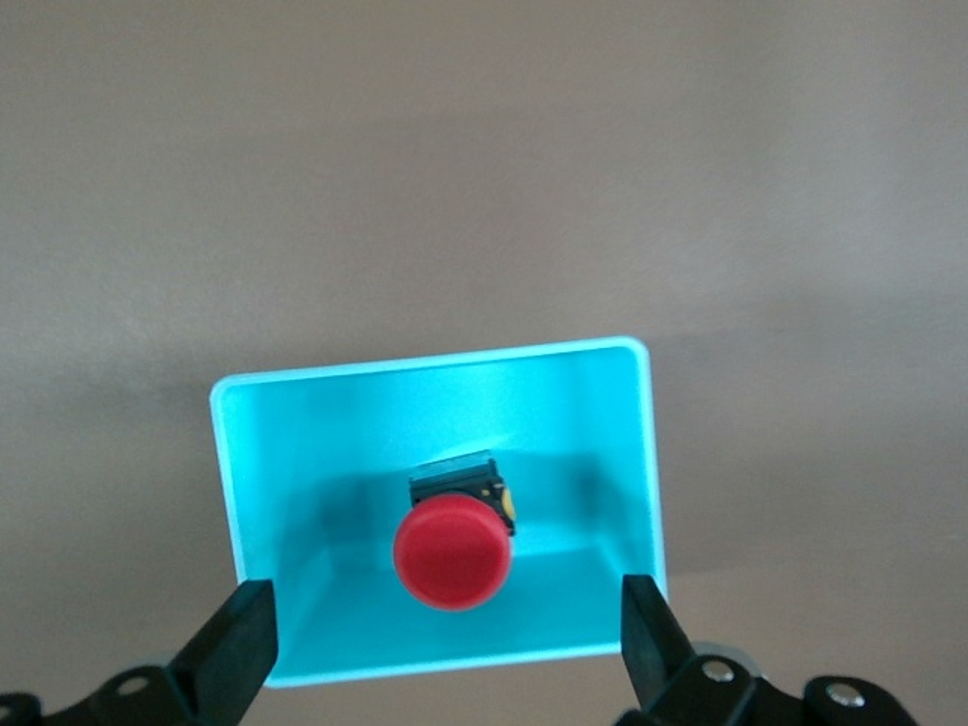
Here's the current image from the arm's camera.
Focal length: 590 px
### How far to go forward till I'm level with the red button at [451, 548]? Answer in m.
0.023 m

